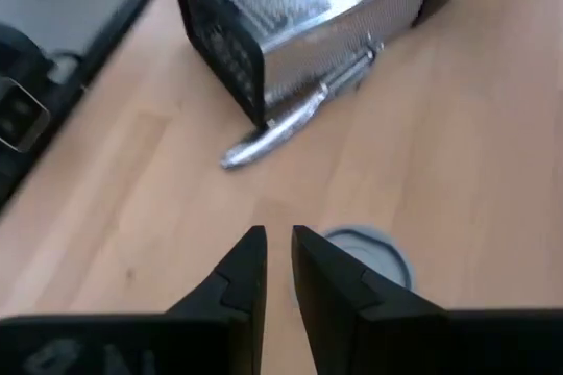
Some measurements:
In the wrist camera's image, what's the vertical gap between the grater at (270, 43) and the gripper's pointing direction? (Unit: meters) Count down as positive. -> -0.066
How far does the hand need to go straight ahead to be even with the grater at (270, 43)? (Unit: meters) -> 0.137
